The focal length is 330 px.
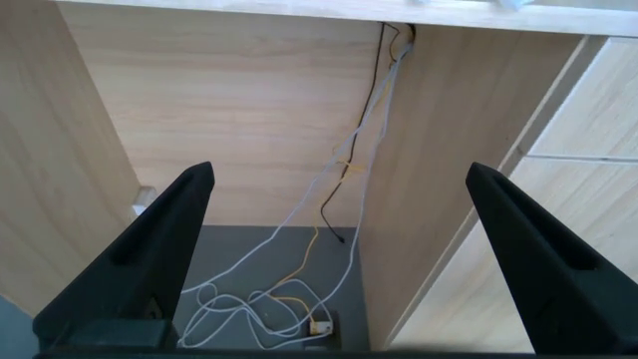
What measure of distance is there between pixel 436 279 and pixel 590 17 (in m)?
0.427

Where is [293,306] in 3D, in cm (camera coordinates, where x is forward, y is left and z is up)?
(104.7, 7.9, -35.8)

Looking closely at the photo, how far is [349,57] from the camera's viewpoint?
774 millimetres

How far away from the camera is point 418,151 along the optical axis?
666mm

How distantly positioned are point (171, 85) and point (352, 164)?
0.524 m

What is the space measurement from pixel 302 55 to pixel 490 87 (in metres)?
0.459

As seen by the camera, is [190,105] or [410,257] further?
[190,105]

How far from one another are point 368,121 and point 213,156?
17.97 inches

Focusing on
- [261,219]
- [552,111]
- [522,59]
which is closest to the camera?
[552,111]

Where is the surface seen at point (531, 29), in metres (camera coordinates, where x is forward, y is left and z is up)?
(0.271, -0.171, 0.130)

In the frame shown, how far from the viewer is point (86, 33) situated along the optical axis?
2.377ft

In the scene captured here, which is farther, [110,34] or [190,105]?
[190,105]

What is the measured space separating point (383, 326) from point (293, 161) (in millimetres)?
512

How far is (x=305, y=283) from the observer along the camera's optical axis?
1.089m

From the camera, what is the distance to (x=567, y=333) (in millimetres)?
82

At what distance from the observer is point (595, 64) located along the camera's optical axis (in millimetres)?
286

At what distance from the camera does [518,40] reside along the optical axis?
381 millimetres

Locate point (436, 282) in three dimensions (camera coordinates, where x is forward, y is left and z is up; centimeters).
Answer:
(58.3, -20.0, -15.8)

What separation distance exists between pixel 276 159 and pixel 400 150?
14.99 inches

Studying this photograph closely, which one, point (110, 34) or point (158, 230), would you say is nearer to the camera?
point (158, 230)

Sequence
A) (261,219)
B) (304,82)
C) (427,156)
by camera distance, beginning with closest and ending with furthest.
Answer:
(427,156), (304,82), (261,219)

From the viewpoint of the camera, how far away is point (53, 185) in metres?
0.693

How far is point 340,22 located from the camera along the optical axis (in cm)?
72.1
